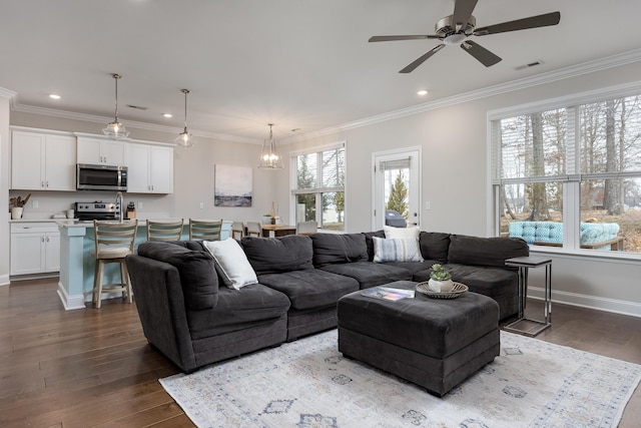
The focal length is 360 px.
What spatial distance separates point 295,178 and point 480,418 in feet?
21.9

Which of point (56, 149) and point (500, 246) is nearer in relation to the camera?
point (500, 246)

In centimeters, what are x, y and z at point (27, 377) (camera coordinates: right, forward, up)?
(-191, 234, -106)

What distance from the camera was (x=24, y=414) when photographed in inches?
75.5

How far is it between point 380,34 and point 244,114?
3.35m

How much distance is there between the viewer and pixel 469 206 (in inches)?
200

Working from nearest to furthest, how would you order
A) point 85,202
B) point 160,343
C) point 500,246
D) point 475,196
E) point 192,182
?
point 160,343, point 500,246, point 475,196, point 85,202, point 192,182

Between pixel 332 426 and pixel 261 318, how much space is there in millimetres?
1056

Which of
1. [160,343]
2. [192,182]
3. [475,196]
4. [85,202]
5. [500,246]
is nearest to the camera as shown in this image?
[160,343]

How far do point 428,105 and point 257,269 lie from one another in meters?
3.73

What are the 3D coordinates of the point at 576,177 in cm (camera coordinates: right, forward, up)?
(294, 412, 41)

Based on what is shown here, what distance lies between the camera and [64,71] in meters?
4.23

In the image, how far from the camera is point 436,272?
2592mm

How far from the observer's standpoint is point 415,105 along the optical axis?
5605 mm

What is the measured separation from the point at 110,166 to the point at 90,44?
10.1ft

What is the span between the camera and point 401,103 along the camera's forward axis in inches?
218

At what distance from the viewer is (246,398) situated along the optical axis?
209 cm

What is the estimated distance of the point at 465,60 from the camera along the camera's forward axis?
3.89 metres

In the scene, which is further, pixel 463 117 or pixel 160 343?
pixel 463 117

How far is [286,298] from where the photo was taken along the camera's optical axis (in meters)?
2.87

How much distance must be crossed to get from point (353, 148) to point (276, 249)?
143 inches

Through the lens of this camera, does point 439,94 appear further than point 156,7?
Yes

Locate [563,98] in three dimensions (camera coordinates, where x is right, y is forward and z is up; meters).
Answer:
(2.84, 4.21, 1.35)
